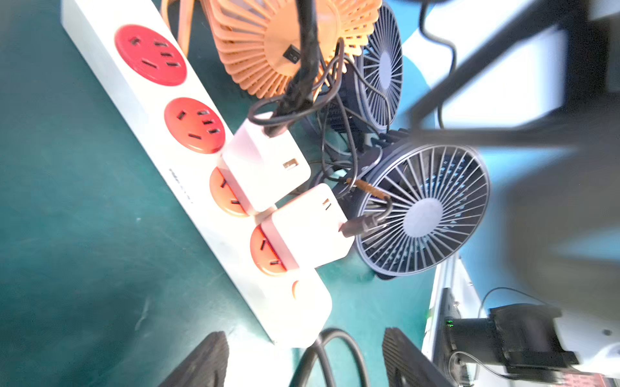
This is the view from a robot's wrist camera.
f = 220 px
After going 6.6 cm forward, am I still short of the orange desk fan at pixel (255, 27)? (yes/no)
yes
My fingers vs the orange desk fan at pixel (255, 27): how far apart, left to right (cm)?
About 3.2 cm left.
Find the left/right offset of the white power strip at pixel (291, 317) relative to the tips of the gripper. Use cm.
1.0 cm left, roughly.
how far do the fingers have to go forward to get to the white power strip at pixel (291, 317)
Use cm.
The white power strip at pixel (291, 317) is 2.8 cm ahead.
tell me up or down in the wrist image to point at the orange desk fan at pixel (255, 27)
Up.
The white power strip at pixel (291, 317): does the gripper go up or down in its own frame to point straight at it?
In the tool frame, pointing straight at the white power strip at pixel (291, 317) requires the gripper to move down.
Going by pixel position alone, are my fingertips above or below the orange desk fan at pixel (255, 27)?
In the 2D image, the fingertips are below the orange desk fan at pixel (255, 27).
